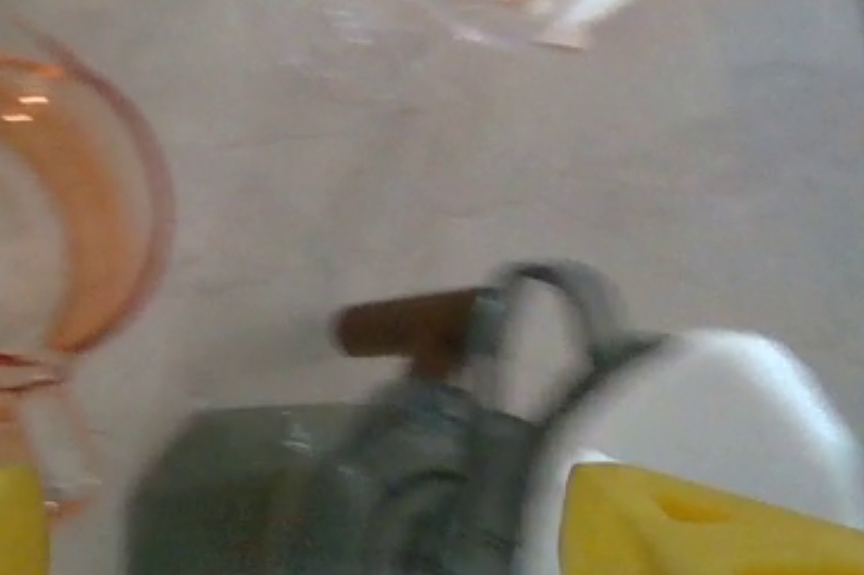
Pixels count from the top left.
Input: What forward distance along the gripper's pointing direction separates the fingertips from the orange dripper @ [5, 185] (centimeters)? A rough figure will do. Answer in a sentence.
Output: Along where the gripper points, the separation between its tips and the orange dripper @ [5, 185] is 20 centimeters.
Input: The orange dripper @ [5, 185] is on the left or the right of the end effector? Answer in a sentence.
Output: Relative to the gripper, the orange dripper @ [5, 185] is on the left.
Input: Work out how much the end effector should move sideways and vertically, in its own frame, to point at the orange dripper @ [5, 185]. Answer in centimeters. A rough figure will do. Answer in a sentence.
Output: To line the gripper up with the orange dripper @ [5, 185] in its own frame, it should move 9 centimeters left and 6 centimeters down.
